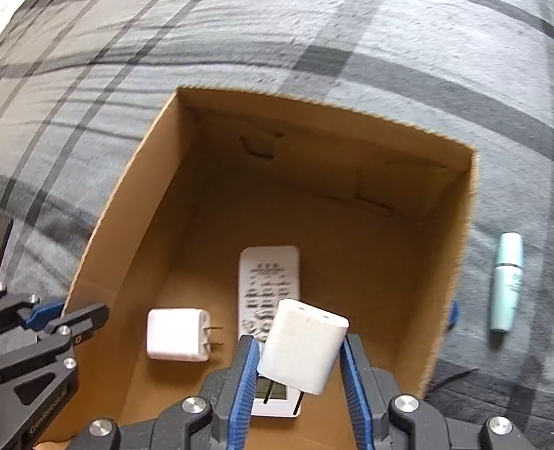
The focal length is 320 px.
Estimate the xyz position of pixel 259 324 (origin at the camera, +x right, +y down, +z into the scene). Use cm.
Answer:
(-1.4, 7.4, 23.1)

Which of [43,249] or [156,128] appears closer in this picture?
[156,128]

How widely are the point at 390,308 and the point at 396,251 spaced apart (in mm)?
48

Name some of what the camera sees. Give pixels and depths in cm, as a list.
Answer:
- white charger (304, 346): 10.9 cm

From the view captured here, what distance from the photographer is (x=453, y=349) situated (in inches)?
8.47

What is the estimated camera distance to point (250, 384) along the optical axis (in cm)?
9.2

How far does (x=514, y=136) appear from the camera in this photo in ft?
0.885

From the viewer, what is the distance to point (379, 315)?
0.774ft

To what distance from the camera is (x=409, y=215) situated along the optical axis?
254 mm

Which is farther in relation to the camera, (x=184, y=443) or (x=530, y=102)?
(x=530, y=102)

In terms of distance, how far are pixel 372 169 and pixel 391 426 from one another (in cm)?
18.2

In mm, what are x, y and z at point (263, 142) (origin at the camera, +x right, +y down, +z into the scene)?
(-11, -65, 246)

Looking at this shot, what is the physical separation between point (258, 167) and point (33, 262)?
320 millimetres

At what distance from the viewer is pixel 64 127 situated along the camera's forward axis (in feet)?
1.337

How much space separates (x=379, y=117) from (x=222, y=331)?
20.2 centimetres

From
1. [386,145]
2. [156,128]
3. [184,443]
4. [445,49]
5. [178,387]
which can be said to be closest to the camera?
[184,443]

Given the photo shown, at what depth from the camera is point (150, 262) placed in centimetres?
25.0

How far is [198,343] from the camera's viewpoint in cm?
22.9
